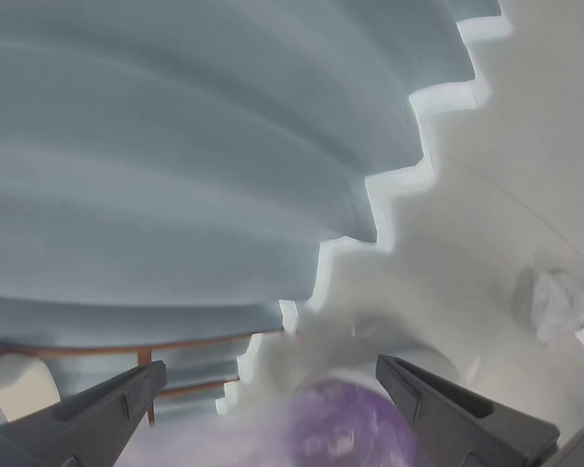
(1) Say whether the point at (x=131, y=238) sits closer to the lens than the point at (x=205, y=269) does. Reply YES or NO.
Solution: YES
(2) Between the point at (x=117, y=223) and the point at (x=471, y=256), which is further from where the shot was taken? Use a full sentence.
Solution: Between the point at (x=471, y=256) and the point at (x=117, y=223), the object deeper in the scene is the point at (x=471, y=256).
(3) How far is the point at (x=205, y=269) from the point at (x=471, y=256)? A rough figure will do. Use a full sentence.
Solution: The estimated distance from the point at (x=471, y=256) to the point at (x=205, y=269) is 449 mm.
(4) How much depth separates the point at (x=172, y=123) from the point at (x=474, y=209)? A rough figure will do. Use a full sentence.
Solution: The range offset of the point at (x=474, y=209) beyond the point at (x=172, y=123) is 138 mm.
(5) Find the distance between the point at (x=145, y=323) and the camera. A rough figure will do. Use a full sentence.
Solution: From the lens, the point at (x=145, y=323) is about 363 mm away.
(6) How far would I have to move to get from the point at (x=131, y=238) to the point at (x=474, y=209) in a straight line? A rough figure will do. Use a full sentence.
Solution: The point at (x=131, y=238) and the point at (x=474, y=209) sit about 546 mm from each other.
